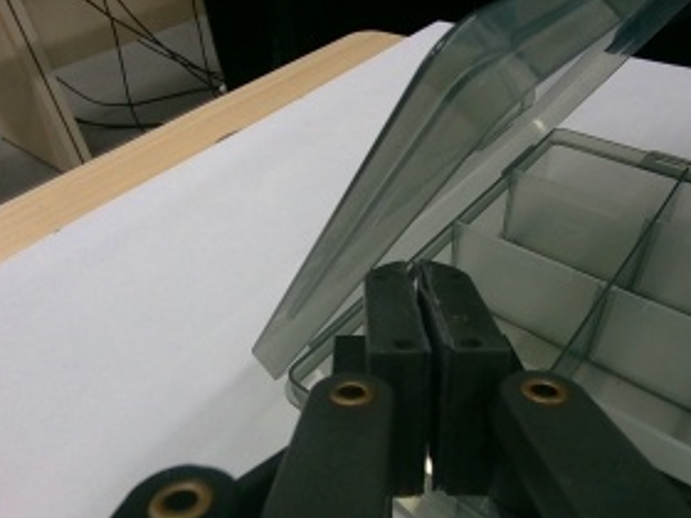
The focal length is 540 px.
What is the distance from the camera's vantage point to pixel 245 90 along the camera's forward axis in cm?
48.8

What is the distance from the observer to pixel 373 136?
363 mm

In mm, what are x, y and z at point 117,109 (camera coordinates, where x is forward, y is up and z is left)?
(1949, 535, 815)

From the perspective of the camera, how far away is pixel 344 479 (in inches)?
2.20

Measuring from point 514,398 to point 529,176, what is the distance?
189 millimetres

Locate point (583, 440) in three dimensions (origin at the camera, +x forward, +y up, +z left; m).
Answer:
(0.060, -0.021, -0.028)

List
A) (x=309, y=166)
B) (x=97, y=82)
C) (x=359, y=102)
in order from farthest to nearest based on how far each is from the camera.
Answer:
1. (x=97, y=82)
2. (x=359, y=102)
3. (x=309, y=166)

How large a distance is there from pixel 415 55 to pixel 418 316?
16.62 inches

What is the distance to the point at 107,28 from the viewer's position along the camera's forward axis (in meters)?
1.505

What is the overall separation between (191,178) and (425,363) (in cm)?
29.2

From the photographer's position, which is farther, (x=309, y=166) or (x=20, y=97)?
(x=20, y=97)

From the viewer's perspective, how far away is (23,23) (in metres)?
1.348

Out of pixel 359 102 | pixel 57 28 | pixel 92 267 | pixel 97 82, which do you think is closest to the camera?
pixel 92 267

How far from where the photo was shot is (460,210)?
0.736 ft

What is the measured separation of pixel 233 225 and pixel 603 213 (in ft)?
0.617

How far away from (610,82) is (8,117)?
186.2cm

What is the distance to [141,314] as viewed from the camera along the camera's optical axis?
253mm

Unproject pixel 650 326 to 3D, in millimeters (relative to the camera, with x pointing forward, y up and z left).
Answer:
(180, -24, -106)

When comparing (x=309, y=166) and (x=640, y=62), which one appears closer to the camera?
(x=309, y=166)

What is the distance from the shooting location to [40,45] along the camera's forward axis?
1397mm

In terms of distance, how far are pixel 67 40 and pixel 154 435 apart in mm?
1559

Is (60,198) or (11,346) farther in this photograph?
(60,198)

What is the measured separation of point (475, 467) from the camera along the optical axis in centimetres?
7.7
